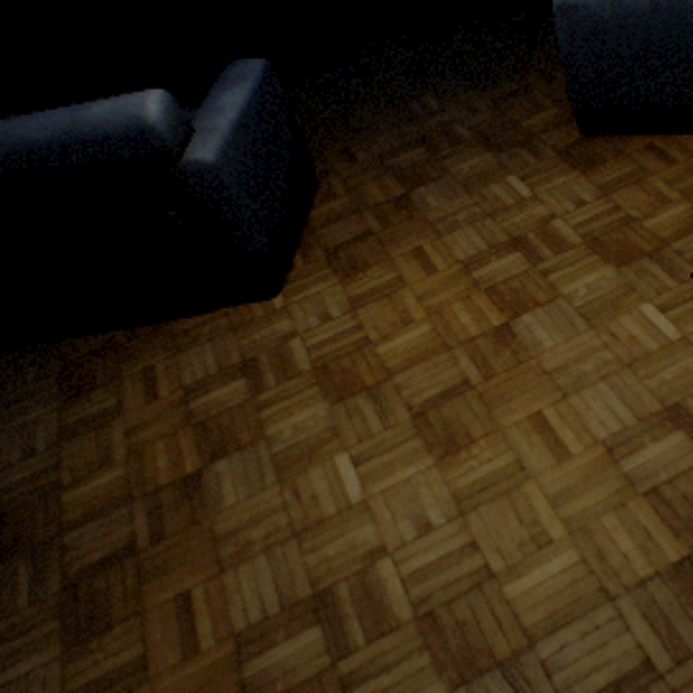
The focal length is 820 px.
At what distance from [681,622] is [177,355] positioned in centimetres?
243

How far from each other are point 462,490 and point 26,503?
1683 millimetres

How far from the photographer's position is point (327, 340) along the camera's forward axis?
347 cm

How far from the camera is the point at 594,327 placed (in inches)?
116

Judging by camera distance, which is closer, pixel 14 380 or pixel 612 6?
pixel 612 6

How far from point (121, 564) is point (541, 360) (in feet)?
5.17

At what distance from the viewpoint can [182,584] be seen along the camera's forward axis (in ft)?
9.17

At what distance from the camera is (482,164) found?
13.5ft

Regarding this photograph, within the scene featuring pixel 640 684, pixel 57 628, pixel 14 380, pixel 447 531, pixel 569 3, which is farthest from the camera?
pixel 14 380

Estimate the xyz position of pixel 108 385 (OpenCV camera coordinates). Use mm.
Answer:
(-951, 158, 3762)

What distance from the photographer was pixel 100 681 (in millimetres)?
2639

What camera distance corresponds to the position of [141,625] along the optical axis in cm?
274

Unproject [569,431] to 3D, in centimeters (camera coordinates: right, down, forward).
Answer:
(75, 29, 264)

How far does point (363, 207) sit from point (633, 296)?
1.63 meters

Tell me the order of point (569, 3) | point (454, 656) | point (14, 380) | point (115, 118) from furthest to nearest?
1. point (14, 380)
2. point (569, 3)
3. point (115, 118)
4. point (454, 656)

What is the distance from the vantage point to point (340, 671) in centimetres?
235

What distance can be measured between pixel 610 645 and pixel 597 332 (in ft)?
4.02

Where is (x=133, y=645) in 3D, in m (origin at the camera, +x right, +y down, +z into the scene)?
(-0.60, 0.89, 2.69)

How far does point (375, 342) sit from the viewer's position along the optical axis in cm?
335

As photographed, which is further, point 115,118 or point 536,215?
point 536,215

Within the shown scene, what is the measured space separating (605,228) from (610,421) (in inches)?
44.0

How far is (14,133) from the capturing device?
3425mm

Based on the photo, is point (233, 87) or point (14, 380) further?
point (14, 380)
